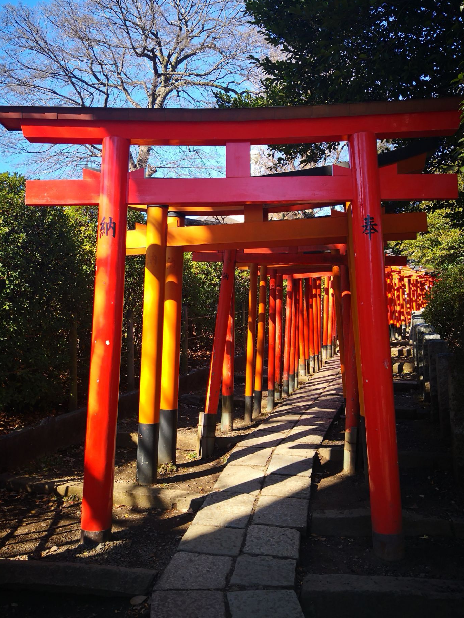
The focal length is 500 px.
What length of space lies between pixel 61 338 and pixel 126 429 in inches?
61.8

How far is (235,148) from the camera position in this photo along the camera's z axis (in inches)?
155

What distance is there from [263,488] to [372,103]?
3383 mm

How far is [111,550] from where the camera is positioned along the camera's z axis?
11.8 ft

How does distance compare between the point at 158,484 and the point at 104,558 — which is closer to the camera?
the point at 104,558

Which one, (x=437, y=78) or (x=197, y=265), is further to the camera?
(x=197, y=265)

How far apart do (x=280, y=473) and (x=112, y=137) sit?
3483mm

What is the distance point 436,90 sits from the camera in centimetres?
579

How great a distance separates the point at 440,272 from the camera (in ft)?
56.3

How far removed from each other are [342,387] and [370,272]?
20.7 feet

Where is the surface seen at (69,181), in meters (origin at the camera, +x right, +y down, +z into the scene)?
(-1.28, -1.01, 3.92)

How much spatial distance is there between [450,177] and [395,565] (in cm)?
279

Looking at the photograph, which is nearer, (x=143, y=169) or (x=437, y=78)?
(x=143, y=169)

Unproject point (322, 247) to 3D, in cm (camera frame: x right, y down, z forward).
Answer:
(122, -82, 672)

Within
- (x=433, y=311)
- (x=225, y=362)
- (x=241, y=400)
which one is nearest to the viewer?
(x=225, y=362)

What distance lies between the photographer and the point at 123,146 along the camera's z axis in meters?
3.89

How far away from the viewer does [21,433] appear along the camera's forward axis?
538 centimetres

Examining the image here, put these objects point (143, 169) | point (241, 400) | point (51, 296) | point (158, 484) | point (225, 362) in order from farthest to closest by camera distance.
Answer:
point (241, 400) > point (225, 362) > point (51, 296) > point (158, 484) > point (143, 169)

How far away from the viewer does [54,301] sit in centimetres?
653

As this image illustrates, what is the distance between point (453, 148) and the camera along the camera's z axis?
20.4ft

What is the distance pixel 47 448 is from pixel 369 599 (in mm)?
4113

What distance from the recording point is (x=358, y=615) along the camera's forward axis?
9.67ft

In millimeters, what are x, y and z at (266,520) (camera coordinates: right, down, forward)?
(267, 1645, 3896)
